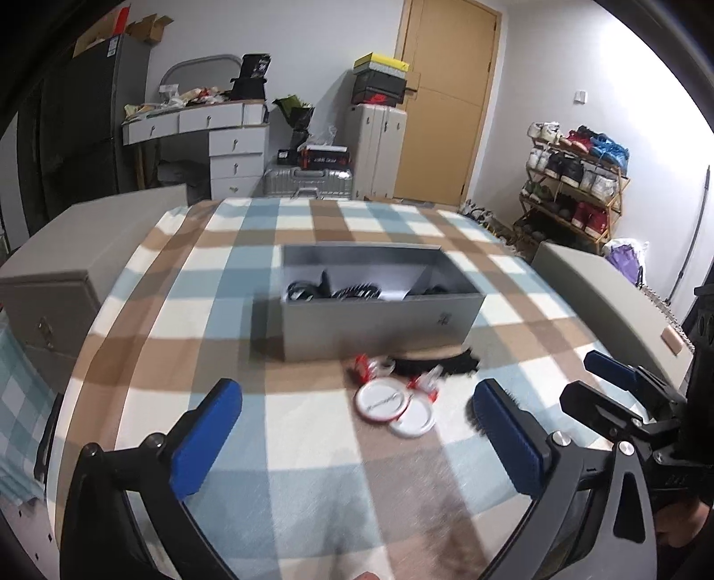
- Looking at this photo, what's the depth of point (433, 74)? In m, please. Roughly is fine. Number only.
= 1.54
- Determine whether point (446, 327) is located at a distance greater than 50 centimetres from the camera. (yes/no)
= No.
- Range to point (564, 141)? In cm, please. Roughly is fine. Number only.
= 97
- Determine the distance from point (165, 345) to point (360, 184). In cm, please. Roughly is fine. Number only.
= 156
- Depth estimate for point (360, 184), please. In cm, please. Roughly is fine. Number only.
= 156
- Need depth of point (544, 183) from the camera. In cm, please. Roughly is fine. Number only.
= 132
